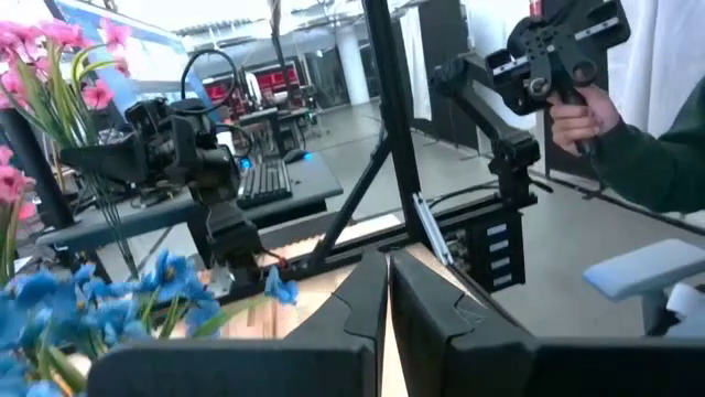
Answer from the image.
Q: Please identify which of the spot at (398, 70) and the spot at (49, 56) is nearest the camera.
Options: the spot at (49, 56) | the spot at (398, 70)
A: the spot at (49, 56)
Q: Please identify which of the spot at (58, 68) and the spot at (249, 44) is nearest the camera.
Options: the spot at (249, 44) | the spot at (58, 68)
A: the spot at (58, 68)
Q: Please identify which of the spot at (82, 308) and the spot at (510, 208) is nearest the camera.
Options: the spot at (82, 308) | the spot at (510, 208)
A: the spot at (82, 308)
Q: Work out how far the spot at (281, 73) is from the camera's viewpoint.
Options: 8024 mm | 4380 mm
A: 4380 mm
Q: Find the real distance, not the image one, between the spot at (281, 73) and the spot at (49, 56).
Options: 2272 mm | 4276 mm
A: 4276 mm
